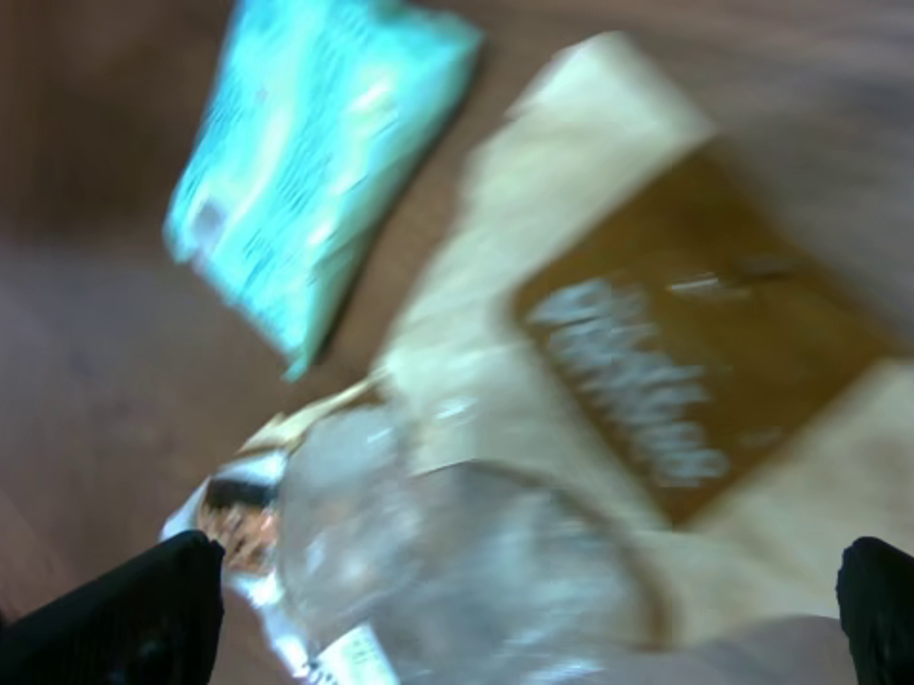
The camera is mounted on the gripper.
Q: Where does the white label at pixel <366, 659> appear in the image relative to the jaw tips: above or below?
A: Below
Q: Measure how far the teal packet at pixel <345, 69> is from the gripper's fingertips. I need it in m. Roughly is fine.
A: 0.14 meters
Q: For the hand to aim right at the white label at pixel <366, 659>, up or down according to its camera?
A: Down
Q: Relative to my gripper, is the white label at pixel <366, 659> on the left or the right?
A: Left
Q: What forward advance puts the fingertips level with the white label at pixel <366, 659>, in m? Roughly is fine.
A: 0.06 meters
